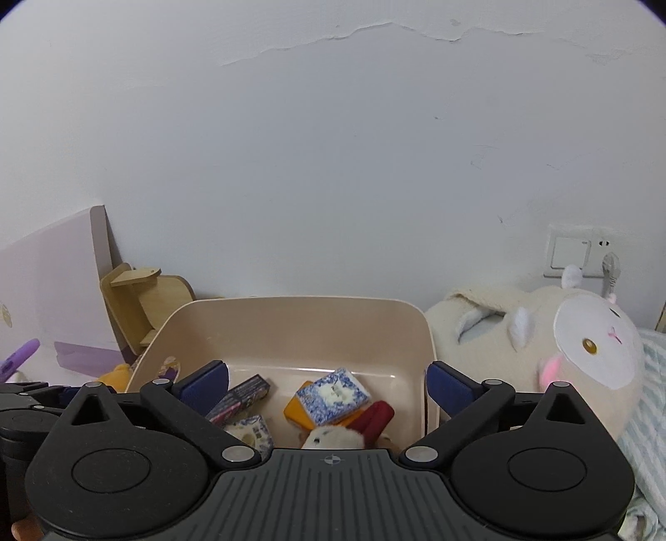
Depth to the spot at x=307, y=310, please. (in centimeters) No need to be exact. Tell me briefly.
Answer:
The camera is 35cm from the spot at x=307, y=310.
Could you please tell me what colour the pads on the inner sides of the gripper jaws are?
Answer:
Dark blue
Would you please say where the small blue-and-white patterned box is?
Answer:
It is inside the beige plastic bin.
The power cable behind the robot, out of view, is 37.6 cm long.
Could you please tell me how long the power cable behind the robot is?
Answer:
37.6 cm
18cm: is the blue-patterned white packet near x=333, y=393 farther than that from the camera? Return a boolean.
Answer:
true
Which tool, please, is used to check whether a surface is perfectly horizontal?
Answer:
A spirit level
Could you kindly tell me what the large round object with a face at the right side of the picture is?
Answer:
It is a cream-coloured plush toy with a white face.
